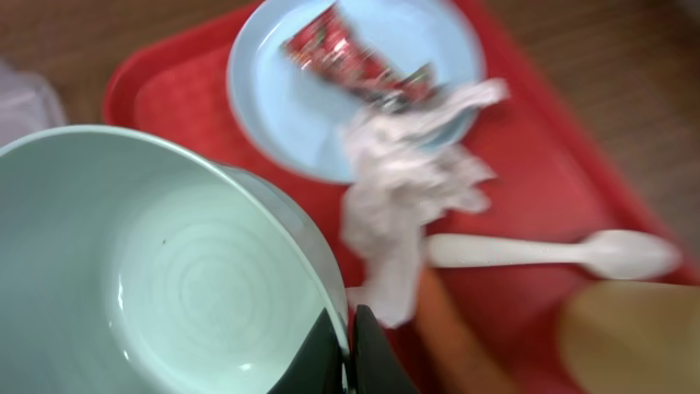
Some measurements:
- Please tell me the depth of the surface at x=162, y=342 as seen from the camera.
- Maybe 13 cm.
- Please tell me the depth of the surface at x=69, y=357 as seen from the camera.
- Maybe 11 cm.
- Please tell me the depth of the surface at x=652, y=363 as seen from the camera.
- Maybe 17 cm.
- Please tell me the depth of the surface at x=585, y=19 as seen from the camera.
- Maybe 31 cm.
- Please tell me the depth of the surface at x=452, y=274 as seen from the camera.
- Maybe 24 cm.
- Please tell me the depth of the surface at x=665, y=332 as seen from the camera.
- Maybe 16 cm.
